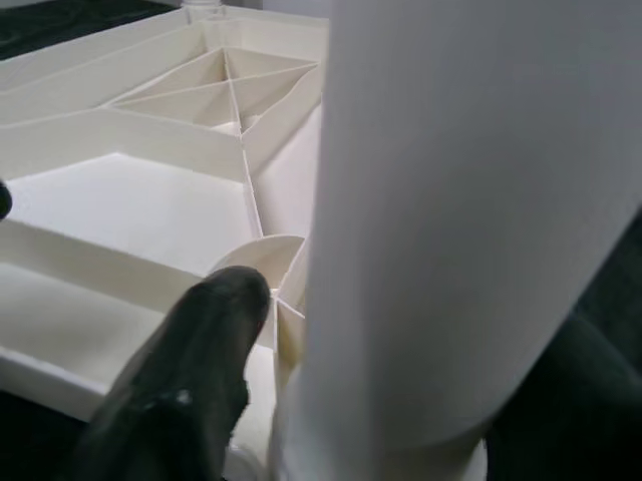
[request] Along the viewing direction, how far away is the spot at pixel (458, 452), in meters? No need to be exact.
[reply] 0.06 meters
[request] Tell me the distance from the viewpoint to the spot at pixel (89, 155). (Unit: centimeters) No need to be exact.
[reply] 26 centimeters
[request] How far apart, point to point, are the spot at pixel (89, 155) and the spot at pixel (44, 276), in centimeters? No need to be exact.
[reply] 11 centimeters
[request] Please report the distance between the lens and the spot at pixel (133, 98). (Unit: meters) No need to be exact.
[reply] 0.30 meters
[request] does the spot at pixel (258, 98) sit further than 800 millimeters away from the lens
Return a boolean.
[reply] false
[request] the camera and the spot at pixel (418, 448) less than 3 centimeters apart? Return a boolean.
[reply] false
